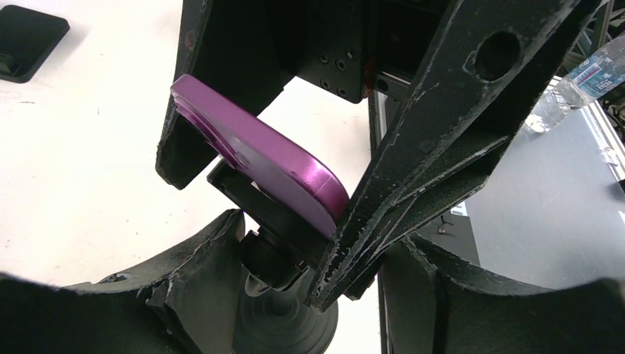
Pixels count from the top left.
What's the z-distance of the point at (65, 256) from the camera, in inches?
11.4in
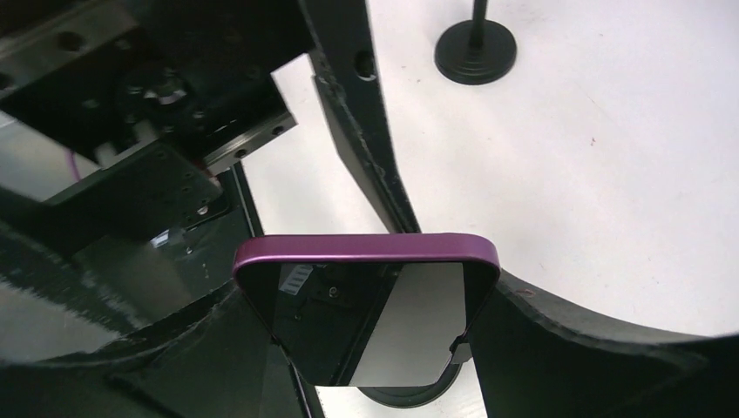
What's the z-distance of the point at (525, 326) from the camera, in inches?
3.4in
